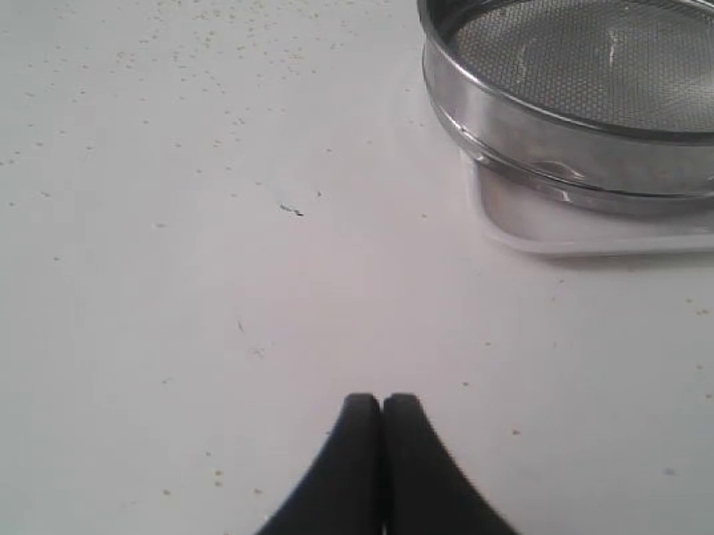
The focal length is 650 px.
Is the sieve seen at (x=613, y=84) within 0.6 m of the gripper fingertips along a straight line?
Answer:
Yes.
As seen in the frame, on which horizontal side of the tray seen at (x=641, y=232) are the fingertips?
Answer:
Left.
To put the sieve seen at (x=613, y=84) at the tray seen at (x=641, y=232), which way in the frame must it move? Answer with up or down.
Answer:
Down.
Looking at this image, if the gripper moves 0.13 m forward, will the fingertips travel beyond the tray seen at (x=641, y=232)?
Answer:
No.
